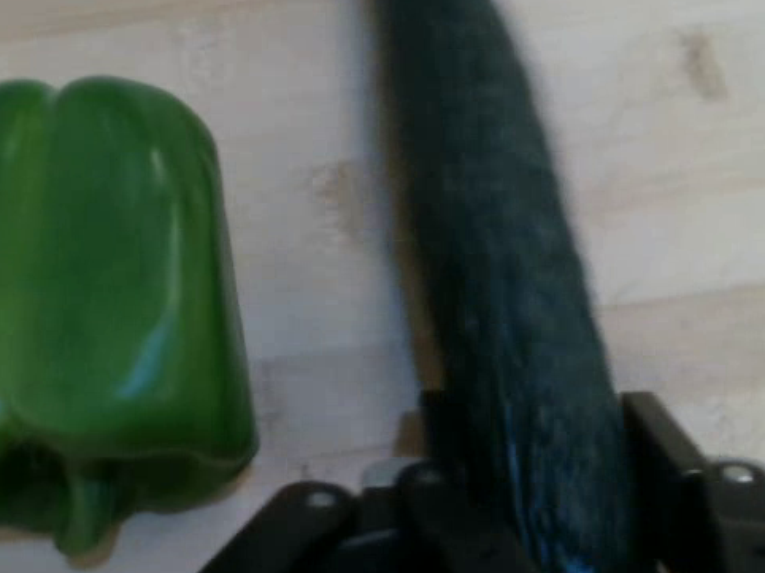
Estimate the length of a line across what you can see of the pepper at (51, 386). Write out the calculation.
True size ≈ 9.1 cm
Edges: (7, 81), (75, 553)
Size in the image = √((75 − 7)² + (553 − 81)²) = 477 px
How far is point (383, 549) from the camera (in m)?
0.134
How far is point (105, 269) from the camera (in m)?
0.165
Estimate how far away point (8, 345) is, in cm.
16.0
